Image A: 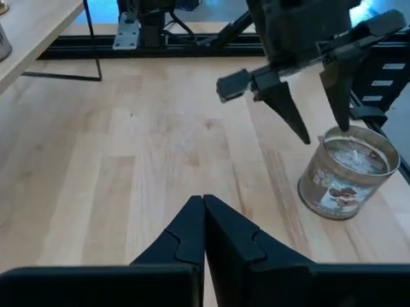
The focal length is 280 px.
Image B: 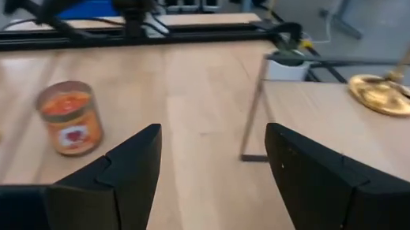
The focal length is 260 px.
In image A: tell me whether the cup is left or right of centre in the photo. right
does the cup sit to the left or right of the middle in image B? left
